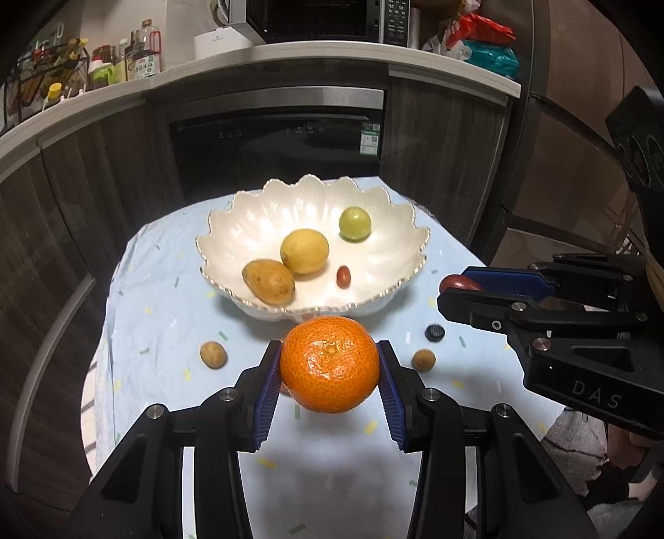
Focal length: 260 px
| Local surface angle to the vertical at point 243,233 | 44 degrees |
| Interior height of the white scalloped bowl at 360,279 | 6 cm |
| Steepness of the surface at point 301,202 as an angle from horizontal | 45 degrees |
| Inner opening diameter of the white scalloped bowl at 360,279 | 27 cm |
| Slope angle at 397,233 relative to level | 56 degrees |
